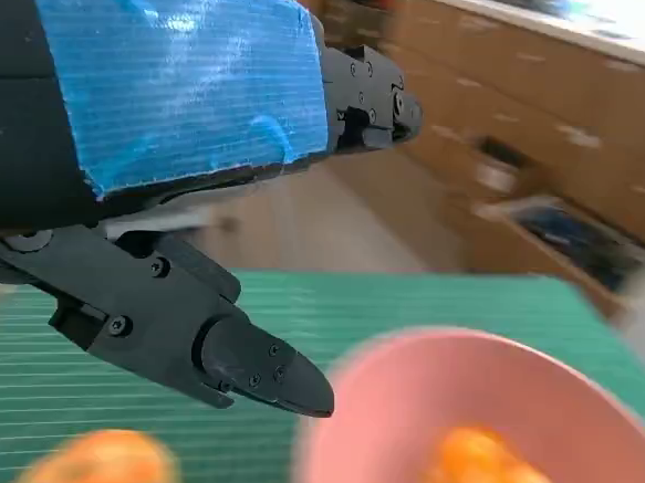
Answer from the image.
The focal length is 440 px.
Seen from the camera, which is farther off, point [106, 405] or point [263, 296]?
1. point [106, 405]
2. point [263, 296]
2. point [263, 296]
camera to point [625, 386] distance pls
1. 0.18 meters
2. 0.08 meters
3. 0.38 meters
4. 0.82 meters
3. 0.38 meters
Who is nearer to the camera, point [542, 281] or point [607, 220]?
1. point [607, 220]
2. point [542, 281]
2. point [542, 281]
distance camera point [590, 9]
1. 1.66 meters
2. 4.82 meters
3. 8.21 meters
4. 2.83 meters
1. 1.66 meters
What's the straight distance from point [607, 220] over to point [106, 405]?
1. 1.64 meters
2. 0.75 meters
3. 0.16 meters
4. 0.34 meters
1. 1.64 meters
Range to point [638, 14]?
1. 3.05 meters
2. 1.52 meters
2. 1.52 meters
